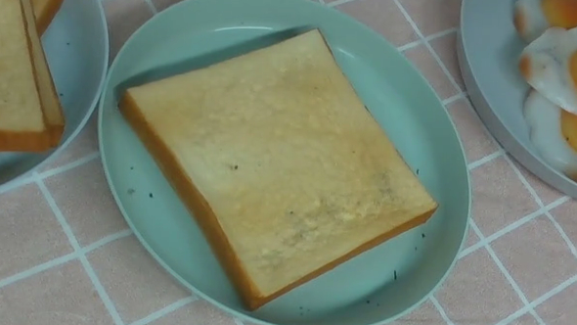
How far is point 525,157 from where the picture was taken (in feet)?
1.576

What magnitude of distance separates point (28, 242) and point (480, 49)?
29.0 cm

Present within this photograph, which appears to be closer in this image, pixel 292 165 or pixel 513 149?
pixel 292 165

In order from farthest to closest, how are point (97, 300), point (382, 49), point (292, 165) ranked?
point (382, 49), point (292, 165), point (97, 300)

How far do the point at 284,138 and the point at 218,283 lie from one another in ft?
0.256

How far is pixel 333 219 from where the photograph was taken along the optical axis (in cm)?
40.9

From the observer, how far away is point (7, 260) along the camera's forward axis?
1.191 feet

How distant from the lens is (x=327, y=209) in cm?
41.0

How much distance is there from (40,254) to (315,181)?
129mm

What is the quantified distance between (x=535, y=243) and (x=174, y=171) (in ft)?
0.662

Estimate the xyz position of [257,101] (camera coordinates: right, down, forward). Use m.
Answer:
(-0.015, -0.029, 0.427)

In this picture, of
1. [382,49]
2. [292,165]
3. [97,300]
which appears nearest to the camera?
[97,300]

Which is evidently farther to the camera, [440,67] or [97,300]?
[440,67]

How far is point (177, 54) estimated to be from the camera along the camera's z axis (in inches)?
17.43

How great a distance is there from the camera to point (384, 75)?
478mm

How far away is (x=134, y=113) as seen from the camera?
0.402 meters

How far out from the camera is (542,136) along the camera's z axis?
0.506 metres

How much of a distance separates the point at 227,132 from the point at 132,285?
84 millimetres

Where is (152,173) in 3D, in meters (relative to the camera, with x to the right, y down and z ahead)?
(-0.063, 0.005, 0.406)

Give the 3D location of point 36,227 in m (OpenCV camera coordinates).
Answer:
(-0.107, 0.028, 0.375)

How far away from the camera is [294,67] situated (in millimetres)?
446

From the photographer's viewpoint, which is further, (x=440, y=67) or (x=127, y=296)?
(x=440, y=67)

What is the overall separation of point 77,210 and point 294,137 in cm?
10.8
